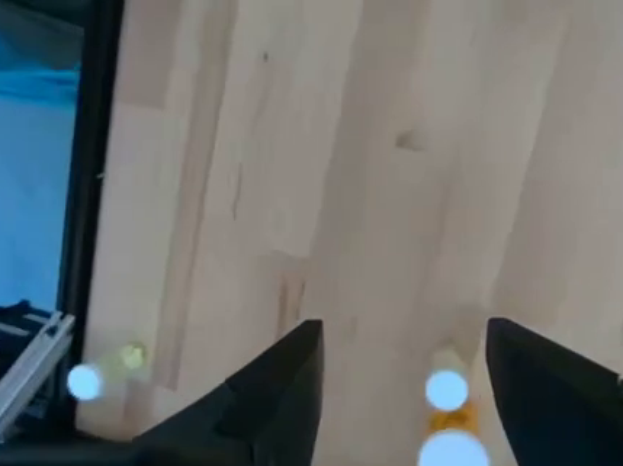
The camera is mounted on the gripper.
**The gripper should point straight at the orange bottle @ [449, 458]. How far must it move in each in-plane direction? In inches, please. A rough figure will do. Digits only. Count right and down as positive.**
[2, 7]

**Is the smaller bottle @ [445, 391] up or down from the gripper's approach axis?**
down

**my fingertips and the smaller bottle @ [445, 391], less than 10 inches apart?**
Yes.

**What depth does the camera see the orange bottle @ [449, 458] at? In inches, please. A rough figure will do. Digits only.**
12

